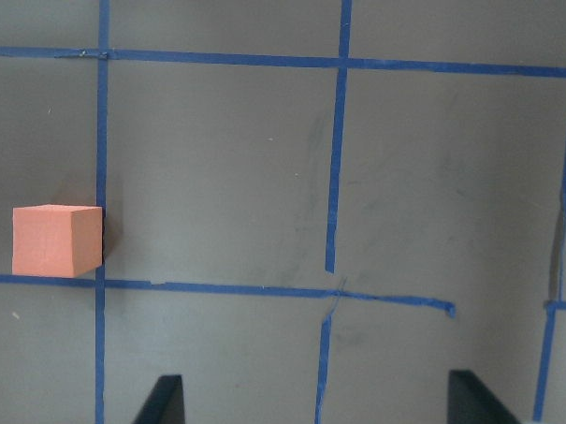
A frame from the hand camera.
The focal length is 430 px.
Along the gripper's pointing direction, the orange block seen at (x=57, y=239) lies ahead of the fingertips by 24.4 cm.
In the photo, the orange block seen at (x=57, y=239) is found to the left of the gripper.
